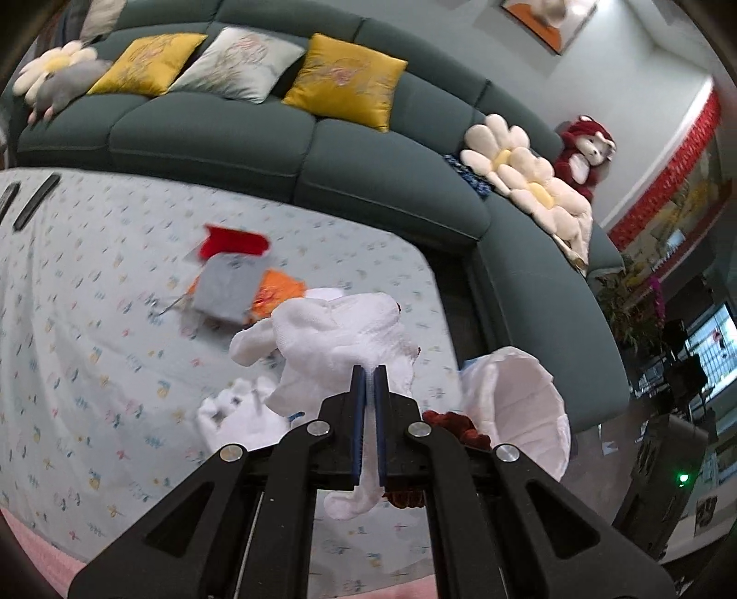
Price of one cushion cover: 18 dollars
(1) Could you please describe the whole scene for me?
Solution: A black two-fingered gripper reaches over a table with a patterned pale cover, where soft white fabric items and some red, grey and orange objects are lying. Behind the table is a large corner sofa with cushions, flower-shaped pillows and plush toys. A pale wall with part of a framed picture is visible in the background.
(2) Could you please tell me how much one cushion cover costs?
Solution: 18 dollars.
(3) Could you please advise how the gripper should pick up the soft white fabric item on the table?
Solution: Pinch a fold gently and lift slowly.
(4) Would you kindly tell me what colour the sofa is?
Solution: Dark green.
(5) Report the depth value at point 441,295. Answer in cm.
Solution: 121.9
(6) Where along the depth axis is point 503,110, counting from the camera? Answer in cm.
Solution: 118.2
